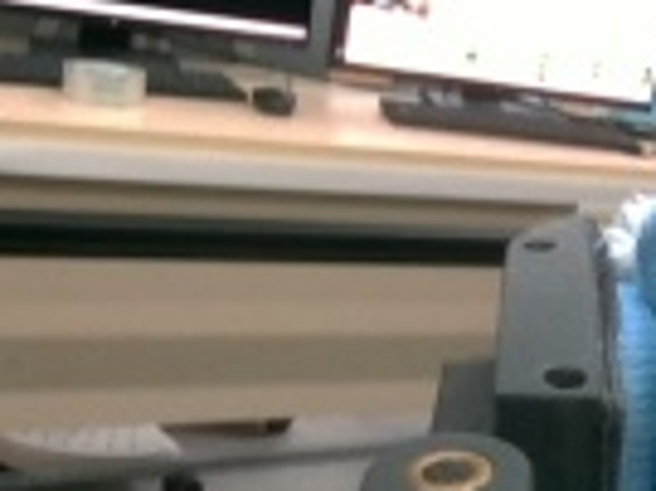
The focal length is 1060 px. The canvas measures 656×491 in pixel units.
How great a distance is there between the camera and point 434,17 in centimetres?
182.1

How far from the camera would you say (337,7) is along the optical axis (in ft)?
5.897

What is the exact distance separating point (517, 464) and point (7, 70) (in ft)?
5.058

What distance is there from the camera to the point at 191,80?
164.6cm

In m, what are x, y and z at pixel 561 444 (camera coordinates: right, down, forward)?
(0.018, 0.015, 0.078)

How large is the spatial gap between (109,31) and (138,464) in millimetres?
721

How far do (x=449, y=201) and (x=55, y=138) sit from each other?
0.530 metres

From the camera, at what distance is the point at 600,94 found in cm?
191.1

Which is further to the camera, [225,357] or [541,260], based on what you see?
[225,357]

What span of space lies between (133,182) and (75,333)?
0.233 metres

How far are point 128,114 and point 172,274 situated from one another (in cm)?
21.8

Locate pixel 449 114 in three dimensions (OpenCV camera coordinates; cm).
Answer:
(20.5, -21.7, 174.4)

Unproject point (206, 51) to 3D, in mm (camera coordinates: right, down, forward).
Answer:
(-192, -327, 1861)

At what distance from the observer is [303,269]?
1542mm

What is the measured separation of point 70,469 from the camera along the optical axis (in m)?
1.882

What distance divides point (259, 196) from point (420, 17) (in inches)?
21.95

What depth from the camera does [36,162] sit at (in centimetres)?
133.6

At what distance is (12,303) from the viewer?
1.441m

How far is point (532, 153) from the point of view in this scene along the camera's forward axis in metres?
1.634
